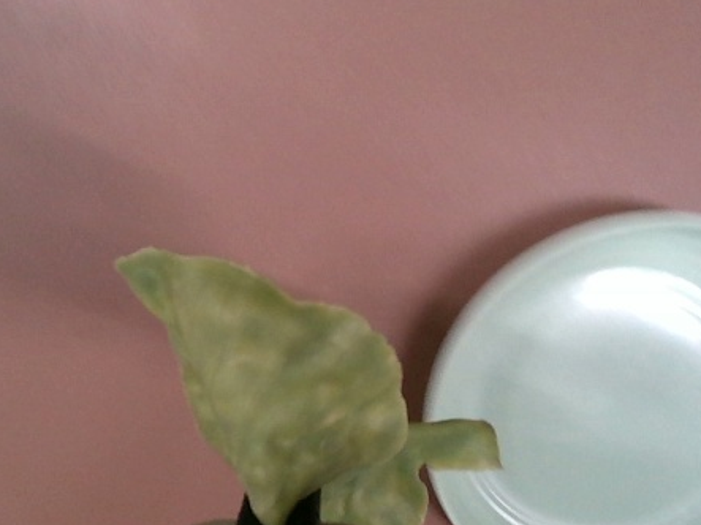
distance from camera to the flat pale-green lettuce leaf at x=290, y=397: 134 mm
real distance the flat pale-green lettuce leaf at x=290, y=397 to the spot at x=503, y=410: 197 mm
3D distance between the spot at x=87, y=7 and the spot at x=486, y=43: 179 mm
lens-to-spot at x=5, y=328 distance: 297 mm
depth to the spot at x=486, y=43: 281 mm
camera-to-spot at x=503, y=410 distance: 304 mm
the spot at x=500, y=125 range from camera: 288 mm
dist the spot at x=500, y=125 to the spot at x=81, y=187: 198 mm
